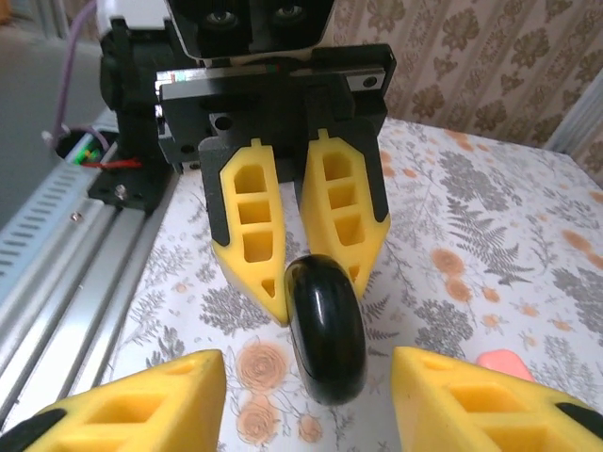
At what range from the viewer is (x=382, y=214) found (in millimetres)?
135

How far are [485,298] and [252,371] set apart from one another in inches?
10.41

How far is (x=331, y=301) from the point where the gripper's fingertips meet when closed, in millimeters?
20

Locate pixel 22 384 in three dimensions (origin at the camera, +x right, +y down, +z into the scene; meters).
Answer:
(-0.191, 0.108, 0.247)

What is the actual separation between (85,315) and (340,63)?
0.274 metres

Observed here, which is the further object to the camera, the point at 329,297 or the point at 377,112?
the point at 377,112

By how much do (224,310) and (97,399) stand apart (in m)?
0.259

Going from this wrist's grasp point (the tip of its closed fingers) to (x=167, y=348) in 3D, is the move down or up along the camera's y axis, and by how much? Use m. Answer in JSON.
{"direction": "down", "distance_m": 0.060}

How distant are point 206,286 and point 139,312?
0.059 meters

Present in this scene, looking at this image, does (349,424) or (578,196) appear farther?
(578,196)

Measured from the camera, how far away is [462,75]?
707 mm

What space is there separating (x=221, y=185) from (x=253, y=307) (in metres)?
0.219

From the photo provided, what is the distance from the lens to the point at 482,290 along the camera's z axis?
40.5 cm

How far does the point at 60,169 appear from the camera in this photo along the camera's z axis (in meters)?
0.403

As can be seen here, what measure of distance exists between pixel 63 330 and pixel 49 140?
239 millimetres

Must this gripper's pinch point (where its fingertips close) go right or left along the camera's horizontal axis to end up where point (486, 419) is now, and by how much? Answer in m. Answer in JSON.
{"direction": "right", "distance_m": 0.028}

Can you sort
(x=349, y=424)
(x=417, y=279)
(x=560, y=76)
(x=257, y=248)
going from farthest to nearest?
(x=560, y=76) > (x=417, y=279) > (x=349, y=424) > (x=257, y=248)

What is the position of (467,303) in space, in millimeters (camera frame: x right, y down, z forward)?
(172, 82, 386)

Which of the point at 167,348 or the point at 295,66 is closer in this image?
the point at 295,66

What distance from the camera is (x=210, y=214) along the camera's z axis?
127mm

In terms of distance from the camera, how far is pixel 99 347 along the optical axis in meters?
0.275

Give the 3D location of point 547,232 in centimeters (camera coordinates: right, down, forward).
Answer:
(34.7, 0.9, 51.9)

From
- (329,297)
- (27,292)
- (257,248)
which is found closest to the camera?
(329,297)

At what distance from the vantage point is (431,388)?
0.069 meters

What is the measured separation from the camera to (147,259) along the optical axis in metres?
0.344

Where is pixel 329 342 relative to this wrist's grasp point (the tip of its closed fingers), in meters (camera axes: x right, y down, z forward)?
(0.006, -0.003, 0.009)

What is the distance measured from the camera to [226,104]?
139 millimetres
